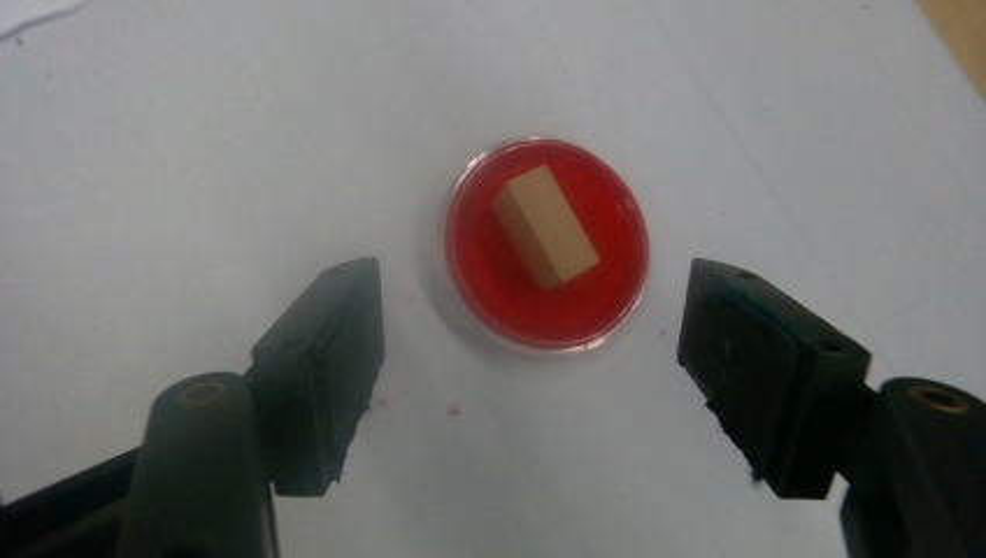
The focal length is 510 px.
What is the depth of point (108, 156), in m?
0.16
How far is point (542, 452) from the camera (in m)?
0.18
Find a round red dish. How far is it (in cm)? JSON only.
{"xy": [598, 203], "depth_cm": 18.9}
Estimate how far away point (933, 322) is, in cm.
24.2
